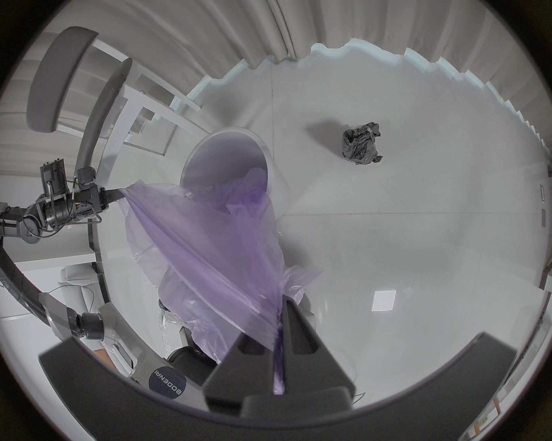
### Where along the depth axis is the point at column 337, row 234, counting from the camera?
42.5 cm

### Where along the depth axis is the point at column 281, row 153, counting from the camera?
47.2 cm

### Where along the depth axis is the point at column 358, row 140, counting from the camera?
26.4 cm

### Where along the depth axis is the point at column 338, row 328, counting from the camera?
42.6 cm

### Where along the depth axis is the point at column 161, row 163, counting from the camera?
68.1 cm

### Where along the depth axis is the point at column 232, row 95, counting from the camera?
53.4 cm

